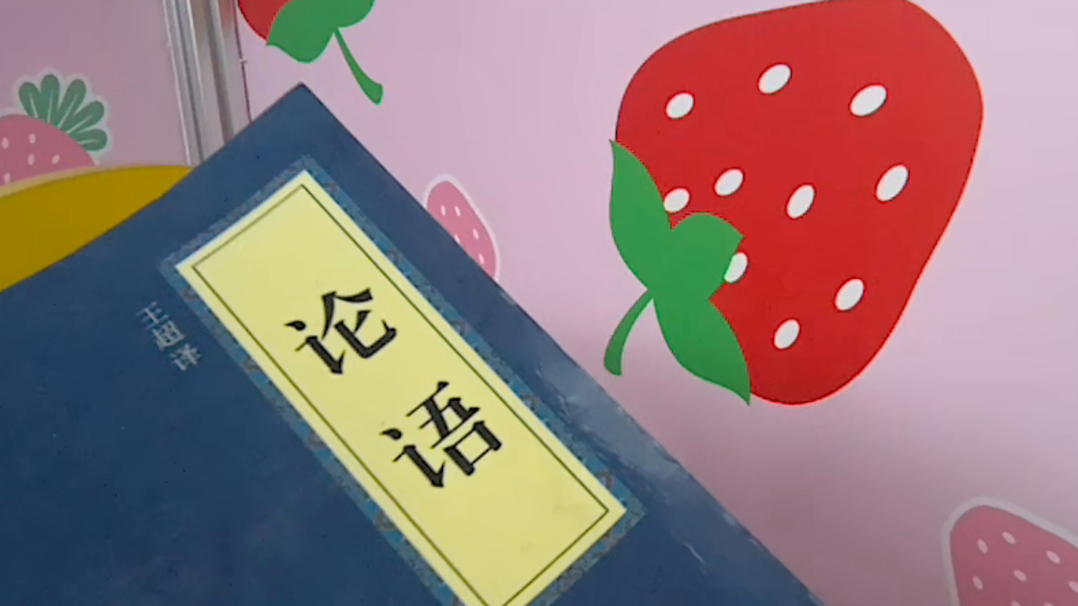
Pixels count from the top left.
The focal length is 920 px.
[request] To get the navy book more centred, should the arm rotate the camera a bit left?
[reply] yes
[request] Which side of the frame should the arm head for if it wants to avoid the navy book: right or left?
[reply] right
